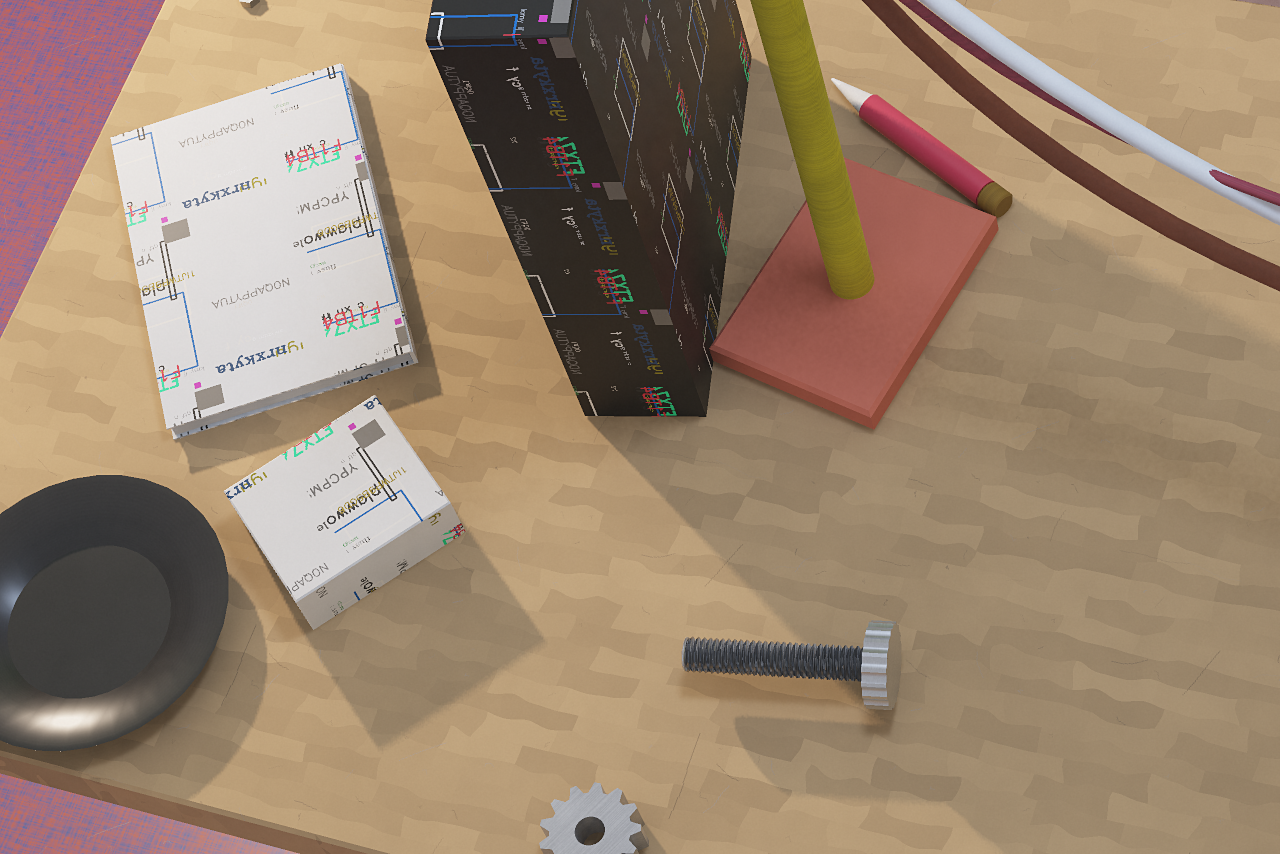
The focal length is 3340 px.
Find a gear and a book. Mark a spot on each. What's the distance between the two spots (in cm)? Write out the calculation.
Gear: at (592, 820), depth ≈ 144.7 cm
Book: at (261, 252), depth ≈ 163.6 cm
Offset across the image ≈ 30.4 cm
Depth offset = 163.6 - 144.7 = 18.9 cm
Distance = sqrt(offset across the image^2 + depth offset^2) = sqrt(30.4^2 + 18.9^2) = 35.8 cm
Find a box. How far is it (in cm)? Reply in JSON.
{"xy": [609, 176], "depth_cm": 138.2}
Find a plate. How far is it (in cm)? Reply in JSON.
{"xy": [103, 609], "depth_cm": 156.1}
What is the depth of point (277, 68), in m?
1.706
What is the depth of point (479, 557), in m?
1.539
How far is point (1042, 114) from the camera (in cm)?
159.9
